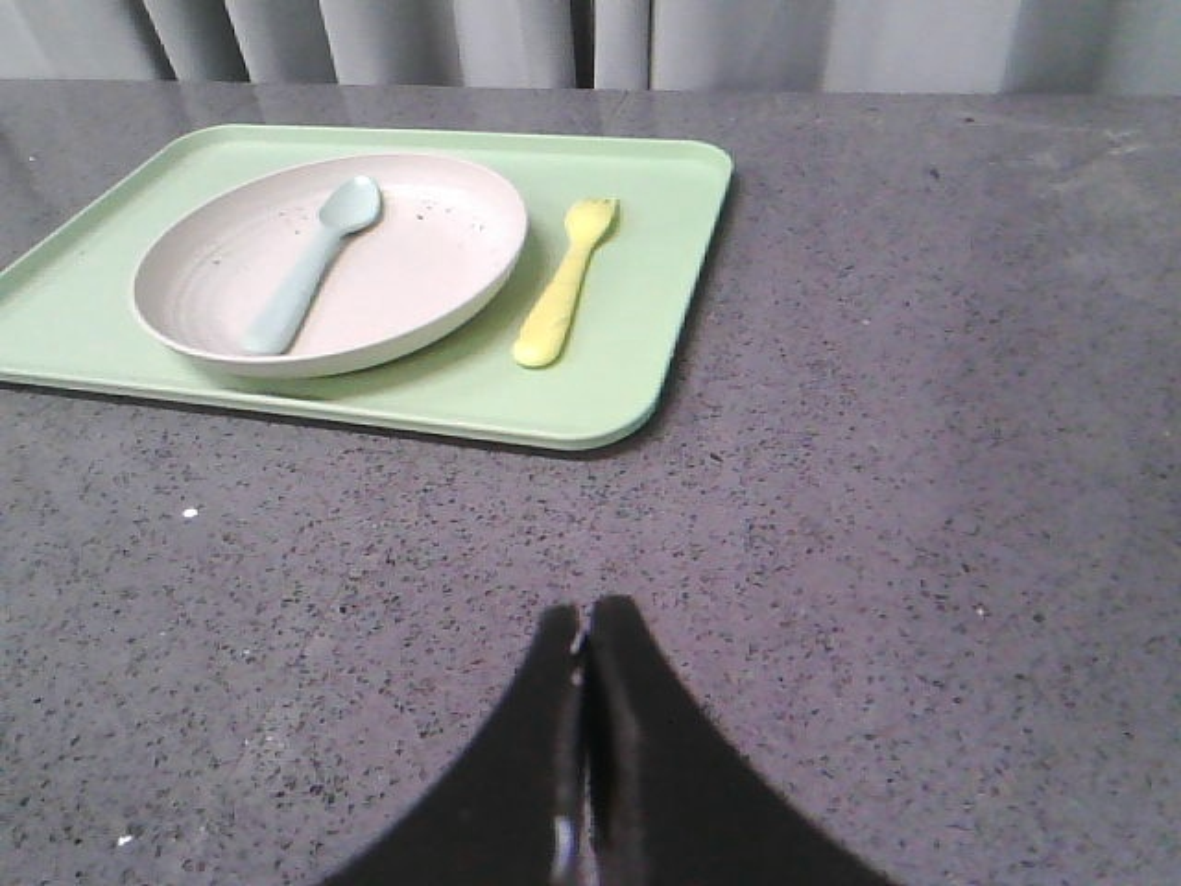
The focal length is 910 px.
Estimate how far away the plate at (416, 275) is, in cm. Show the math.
True size: about 19.1 cm
Edge pixels: (133, 307), (527, 228)
Size in pixels = sqrt((527 - 133)^2 + (307 - 228)^2) = 402 px
Distance from the camera = focal length * true size / size in pixels = 910 * 19.1 / 402 = 43.2 cm
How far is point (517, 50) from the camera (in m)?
0.657
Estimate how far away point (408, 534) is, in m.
0.347
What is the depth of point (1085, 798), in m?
0.252
